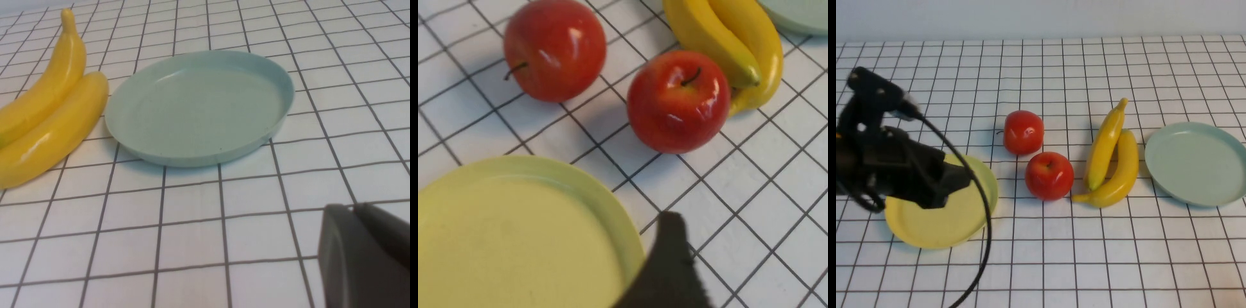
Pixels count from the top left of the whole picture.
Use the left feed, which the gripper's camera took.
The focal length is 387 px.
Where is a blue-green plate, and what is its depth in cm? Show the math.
Position in the image: (199, 106)
Endpoints: (105, 121), (293, 97)
Span in pixels = sqrt((293 - 105)^2 + (121 - 97)^2) = 190 px
Real span ≈ 18.4 cm
Depth = focal length * real span / span in pixels = 387 * 18.4 / 190 = 37.5 cm
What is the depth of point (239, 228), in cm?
28.3
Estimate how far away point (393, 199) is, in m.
0.285
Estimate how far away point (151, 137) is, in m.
0.375
